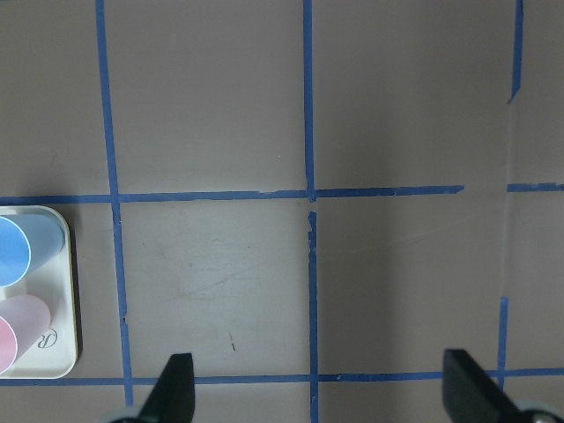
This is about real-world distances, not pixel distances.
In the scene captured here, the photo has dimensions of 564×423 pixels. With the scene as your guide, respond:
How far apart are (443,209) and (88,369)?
50.0 centimetres

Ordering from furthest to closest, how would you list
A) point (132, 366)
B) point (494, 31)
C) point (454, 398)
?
point (132, 366)
point (494, 31)
point (454, 398)

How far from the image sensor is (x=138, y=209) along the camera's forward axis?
0.507 metres

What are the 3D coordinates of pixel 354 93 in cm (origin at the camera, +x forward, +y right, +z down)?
(48.6, 8.4, -14.2)

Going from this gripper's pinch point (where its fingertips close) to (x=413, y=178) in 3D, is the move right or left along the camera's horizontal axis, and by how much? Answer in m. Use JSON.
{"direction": "right", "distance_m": 0.145}

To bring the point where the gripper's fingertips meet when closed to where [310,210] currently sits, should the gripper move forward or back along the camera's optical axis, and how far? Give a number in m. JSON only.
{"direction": "forward", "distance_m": 0.345}

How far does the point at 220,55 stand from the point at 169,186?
0.550 ft

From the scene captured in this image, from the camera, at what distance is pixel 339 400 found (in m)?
0.537

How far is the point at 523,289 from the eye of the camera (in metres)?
0.516

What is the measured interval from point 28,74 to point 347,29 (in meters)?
0.383

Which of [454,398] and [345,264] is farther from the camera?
[345,264]

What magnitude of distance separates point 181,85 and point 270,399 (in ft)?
1.361

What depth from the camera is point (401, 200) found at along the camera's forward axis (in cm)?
50.2

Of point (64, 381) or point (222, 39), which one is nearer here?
point (222, 39)

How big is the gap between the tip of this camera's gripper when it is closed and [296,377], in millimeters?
405

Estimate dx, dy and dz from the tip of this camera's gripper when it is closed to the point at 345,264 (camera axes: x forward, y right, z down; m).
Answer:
(0.353, 0.065, 0.007)

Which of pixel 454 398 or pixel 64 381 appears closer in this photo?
pixel 454 398

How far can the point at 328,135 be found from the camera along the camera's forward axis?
49.3 cm

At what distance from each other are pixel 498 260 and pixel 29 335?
1.875ft

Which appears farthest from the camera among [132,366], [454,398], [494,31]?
[132,366]

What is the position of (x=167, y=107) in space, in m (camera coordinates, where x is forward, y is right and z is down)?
(0.490, -0.140, -0.127)

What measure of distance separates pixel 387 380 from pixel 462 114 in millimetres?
348

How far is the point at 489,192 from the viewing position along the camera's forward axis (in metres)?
0.500

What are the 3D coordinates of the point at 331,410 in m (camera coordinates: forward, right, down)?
(0.539, 0.062, 0.260)

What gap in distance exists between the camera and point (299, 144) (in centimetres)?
49.5

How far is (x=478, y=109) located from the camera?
488mm

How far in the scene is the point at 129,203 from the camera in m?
0.506
